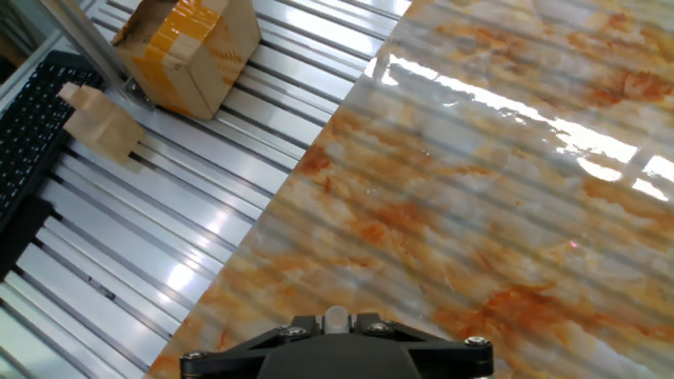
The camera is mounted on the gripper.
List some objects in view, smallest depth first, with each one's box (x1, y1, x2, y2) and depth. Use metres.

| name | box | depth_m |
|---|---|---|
| cardboard box | [113, 0, 260, 119] | 0.558 |
| wooden block | [59, 83, 144, 164] | 0.604 |
| black keyboard | [0, 52, 103, 235] | 0.677 |

